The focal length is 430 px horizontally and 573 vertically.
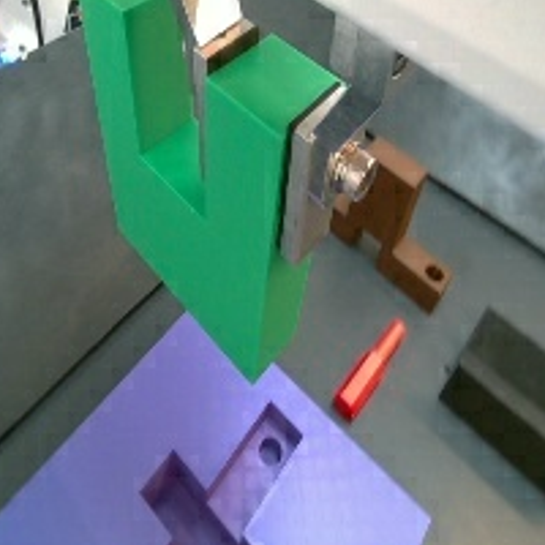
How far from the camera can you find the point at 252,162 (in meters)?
0.13

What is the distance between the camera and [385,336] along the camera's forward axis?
442mm

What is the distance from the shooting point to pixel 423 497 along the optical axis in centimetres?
37.9

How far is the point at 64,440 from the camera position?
36.0 cm

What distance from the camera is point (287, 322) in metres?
0.19

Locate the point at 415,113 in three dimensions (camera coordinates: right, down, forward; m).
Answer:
(0.198, -0.166, 0.614)

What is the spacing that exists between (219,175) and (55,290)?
0.996 ft

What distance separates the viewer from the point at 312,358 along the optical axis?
0.44 metres

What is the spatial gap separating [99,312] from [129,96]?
284mm

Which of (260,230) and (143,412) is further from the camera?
(143,412)

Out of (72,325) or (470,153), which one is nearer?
(72,325)

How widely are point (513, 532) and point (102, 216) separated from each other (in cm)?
42.7

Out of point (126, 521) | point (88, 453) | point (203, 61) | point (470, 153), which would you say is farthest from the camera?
point (470, 153)

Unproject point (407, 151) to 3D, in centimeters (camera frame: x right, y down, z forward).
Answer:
(18.7, -12.7, 61.6)

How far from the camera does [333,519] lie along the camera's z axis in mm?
305

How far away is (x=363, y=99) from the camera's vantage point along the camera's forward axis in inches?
4.39

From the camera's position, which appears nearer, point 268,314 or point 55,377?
point 268,314

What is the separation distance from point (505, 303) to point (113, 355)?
0.43m

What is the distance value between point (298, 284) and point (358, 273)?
0.34m

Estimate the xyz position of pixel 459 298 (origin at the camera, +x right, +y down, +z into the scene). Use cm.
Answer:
(21.1, 2.2, 50.3)

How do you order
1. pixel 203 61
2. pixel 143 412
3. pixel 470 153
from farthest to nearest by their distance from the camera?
pixel 470 153 > pixel 143 412 > pixel 203 61

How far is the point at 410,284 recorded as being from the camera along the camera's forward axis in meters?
0.48

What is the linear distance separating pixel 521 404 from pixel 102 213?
434mm
